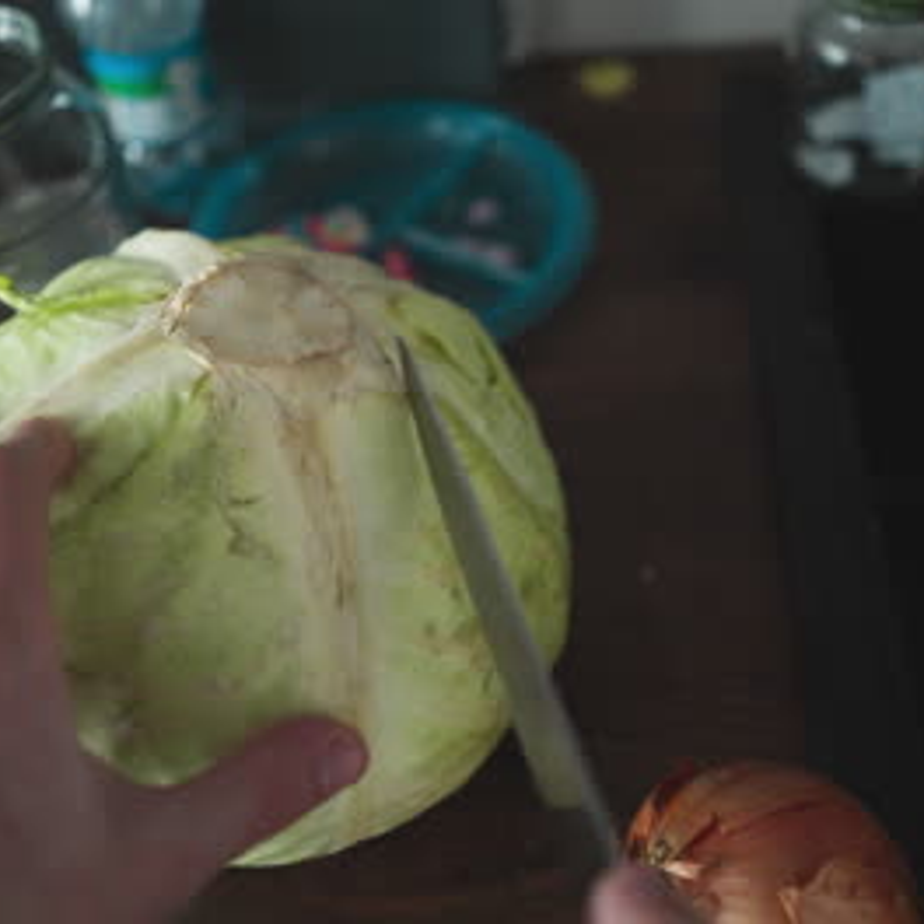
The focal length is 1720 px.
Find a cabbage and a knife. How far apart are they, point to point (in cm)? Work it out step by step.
Cabbage: at (267, 512), depth ≈ 55.5 cm
Knife: at (516, 642), depth ≈ 56.1 cm
Gap across the image ≈ 9.1 cm
Depth gap = 56.1 - 55.5 = 0.6 cm
Distance = √(gap across the image² + depth gap²) = √(9.1² + 0.6²) = 9.1 cm
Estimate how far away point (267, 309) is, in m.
0.57
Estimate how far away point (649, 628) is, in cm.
72.5
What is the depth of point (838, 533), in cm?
72.5
